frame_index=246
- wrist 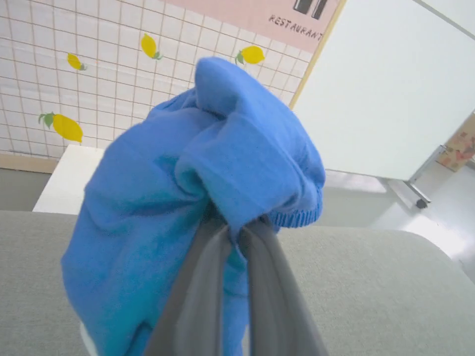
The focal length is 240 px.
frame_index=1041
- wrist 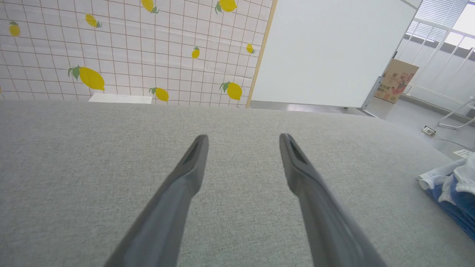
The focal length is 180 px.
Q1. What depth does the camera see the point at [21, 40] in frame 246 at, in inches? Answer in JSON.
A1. {"value_in": 20.2}

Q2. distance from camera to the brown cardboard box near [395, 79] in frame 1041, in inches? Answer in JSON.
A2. {"value_in": 89.0}

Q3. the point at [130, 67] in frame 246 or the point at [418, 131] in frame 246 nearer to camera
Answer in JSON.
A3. {"value": "point at [130, 67] in frame 246"}

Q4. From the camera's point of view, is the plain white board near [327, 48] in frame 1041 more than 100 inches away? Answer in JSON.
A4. {"value": false}

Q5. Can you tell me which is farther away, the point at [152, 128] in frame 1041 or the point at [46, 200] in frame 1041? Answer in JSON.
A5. {"value": "point at [152, 128] in frame 1041"}

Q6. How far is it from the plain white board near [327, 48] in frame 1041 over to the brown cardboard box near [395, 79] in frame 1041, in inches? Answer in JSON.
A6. {"value_in": 73.5}

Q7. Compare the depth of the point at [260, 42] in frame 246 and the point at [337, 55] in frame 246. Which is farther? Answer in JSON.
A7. {"value": "point at [337, 55] in frame 246"}

